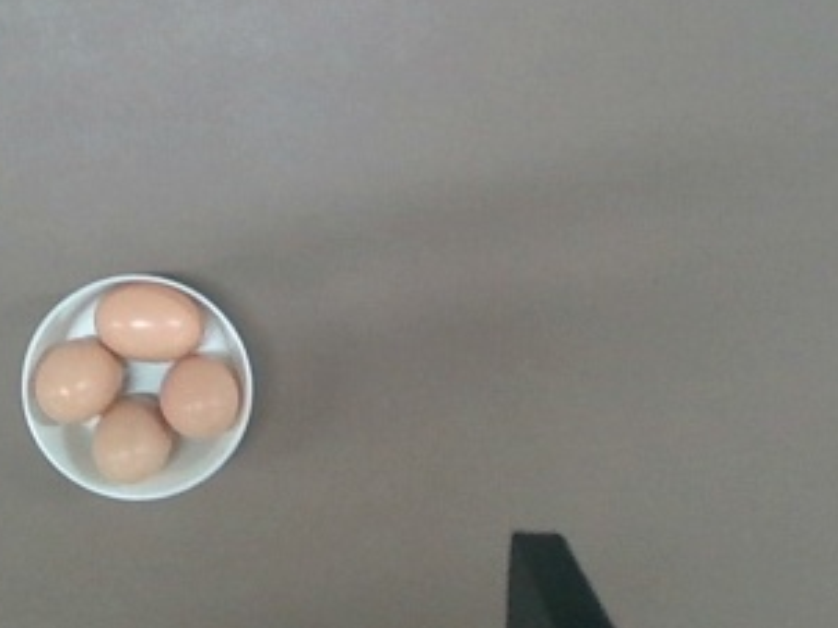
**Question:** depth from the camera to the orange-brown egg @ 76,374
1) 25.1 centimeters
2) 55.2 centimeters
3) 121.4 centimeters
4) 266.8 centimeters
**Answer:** 2) 55.2 centimeters

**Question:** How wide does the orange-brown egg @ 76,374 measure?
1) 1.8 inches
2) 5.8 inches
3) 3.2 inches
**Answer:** 1) 1.8 inches

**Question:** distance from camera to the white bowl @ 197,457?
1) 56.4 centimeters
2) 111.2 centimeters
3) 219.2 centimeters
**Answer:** 1) 56.4 centimeters

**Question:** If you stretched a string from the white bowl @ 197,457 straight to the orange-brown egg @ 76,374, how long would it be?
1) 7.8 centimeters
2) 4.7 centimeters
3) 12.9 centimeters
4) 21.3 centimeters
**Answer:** 1) 7.8 centimeters

